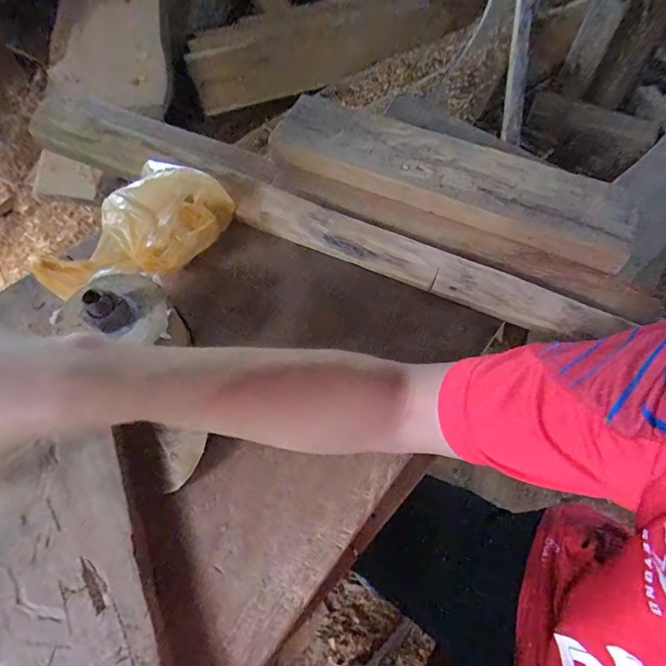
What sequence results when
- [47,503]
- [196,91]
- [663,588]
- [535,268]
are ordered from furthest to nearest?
[196,91], [535,268], [47,503], [663,588]

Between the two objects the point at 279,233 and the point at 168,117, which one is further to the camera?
the point at 168,117

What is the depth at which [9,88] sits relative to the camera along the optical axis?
1.692 meters

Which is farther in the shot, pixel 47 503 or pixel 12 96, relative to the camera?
pixel 12 96

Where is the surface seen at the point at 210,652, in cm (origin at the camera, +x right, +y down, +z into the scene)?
(-9.3, 24.3, 32.8)

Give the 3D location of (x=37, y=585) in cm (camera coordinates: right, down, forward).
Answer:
(-22.4, 19.2, 32.7)

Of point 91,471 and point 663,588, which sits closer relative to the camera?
point 663,588

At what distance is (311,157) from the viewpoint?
0.557m

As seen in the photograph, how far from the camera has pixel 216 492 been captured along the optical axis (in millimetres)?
382

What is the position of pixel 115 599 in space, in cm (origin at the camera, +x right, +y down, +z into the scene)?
(-16.4, 20.1, 32.4)

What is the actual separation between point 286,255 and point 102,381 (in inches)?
12.89

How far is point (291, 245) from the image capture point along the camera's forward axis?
0.523 m

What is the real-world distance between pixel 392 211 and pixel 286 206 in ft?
0.440

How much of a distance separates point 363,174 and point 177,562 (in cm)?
46.1

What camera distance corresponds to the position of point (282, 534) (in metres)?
0.370

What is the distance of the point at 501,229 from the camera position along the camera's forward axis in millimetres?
498

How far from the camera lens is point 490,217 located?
495mm

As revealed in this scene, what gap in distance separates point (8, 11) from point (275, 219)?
181.8cm

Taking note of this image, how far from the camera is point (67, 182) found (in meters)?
1.327

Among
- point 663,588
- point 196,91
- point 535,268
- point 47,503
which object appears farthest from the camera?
point 196,91

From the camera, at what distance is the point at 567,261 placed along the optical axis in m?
0.489

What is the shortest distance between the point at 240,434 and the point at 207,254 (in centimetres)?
29.0

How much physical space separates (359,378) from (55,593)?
0.923 feet
